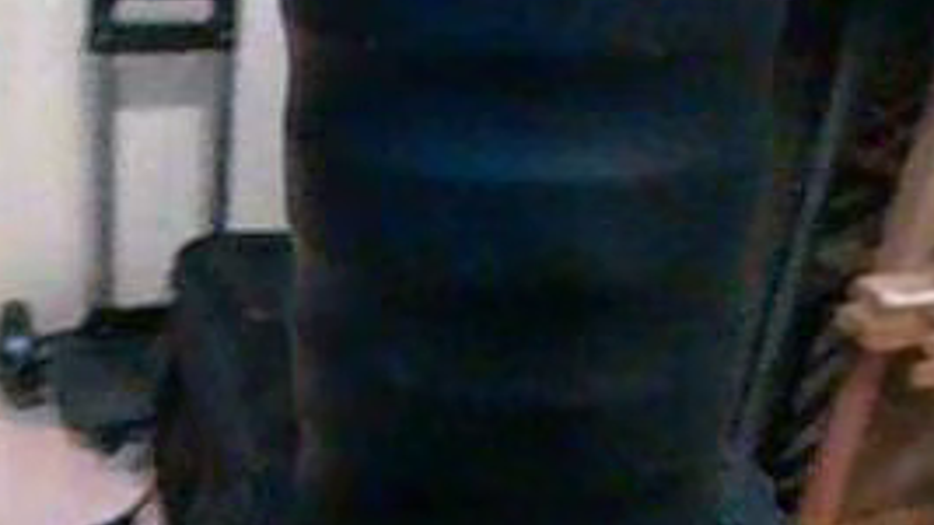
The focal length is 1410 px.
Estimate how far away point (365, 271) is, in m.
0.067
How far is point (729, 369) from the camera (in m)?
0.070
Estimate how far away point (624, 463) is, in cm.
6.7
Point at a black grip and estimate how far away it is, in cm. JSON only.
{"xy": [183, 33], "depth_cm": 136.3}
